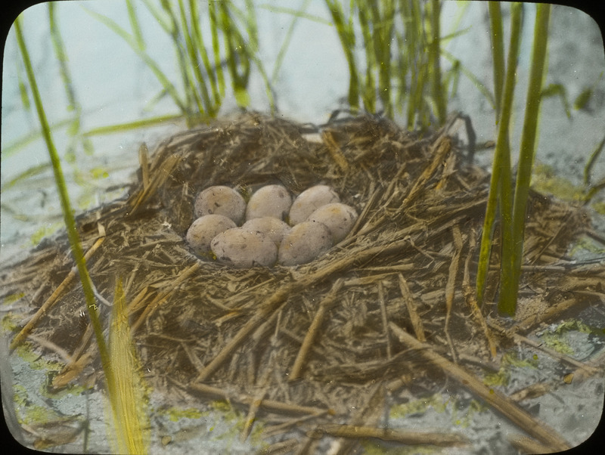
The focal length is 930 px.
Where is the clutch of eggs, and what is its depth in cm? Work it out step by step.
Pixel: (268, 225)
Edge pixels: (187, 231), (356, 219)
Apparent span = sqrt((356 - 187)^2 + (231 - 219)^2) = 169 px
Physical span ≈ 11.5 cm
Depth = focal length * physical span / apparent span = 930 * 11.5 / 169 = 63.3 cm
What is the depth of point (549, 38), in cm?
58.8
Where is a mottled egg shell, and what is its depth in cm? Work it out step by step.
Pixel: (244, 248)
Edge pixels: (210, 243), (277, 253)
Apparent span = sqrt((277 - 210)^2 + (253 - 243)^2) = 68 px
Physical span ≈ 4.5 cm
Depth = focal length * physical span / apparent span = 930 * 4.5 / 68 = 61.5 cm
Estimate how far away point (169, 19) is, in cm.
60.1
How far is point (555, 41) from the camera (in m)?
0.589
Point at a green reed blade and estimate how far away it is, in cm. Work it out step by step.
Pixel: (126, 382)
Edge pixels: (117, 280), (137, 453)
Apparent span = sqrt((137 - 117)^2 + (453 - 280)^2) = 174 px
Physical span ≈ 11.3 cm
Depth = focal length * physical span / apparent span = 930 * 11.3 / 174 = 60.4 cm
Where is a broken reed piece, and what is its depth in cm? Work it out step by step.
Pixel: (486, 393)
Edge pixels: (389, 325), (566, 449)
Apparent span = sqrt((566 - 389)^2 + (449 - 325)^2) = 216 px
Physical span ≈ 13.8 cm
Depth = focal length * physical span / apparent span = 930 * 13.8 / 216 = 59.4 cm
